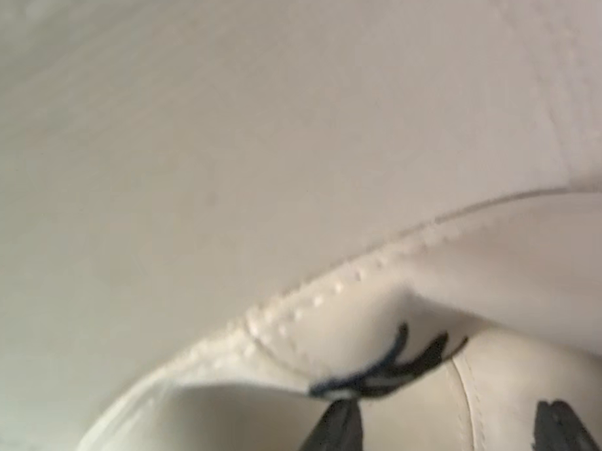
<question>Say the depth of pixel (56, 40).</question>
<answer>The depth of pixel (56, 40) is 2.1 inches.</answer>
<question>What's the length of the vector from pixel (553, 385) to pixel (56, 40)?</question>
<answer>The actual distance between pixel (553, 385) and pixel (56, 40) is close to 4.3 inches.</answer>
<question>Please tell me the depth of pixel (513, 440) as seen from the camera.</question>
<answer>Judging by eye, pixel (513, 440) is 4.0 inches from the camera.</answer>
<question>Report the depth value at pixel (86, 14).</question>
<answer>The estimated depth of pixel (86, 14) from the camera is 2.1 inches.</answer>
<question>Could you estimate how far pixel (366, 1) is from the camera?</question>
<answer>Pixel (366, 1) is at a depth of 2.1 inches.</answer>
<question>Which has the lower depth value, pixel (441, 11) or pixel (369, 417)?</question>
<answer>Between pixel (441, 11) and pixel (369, 417), the lens is nearest to pixel (441, 11).</answer>
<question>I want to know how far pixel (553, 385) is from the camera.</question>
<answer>In this image, the depth of pixel (553, 385) is roughly 3.8 inches.</answer>
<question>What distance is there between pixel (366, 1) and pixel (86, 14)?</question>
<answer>From pixel (366, 1) to pixel (86, 14) it is 1.2 inches.</answer>
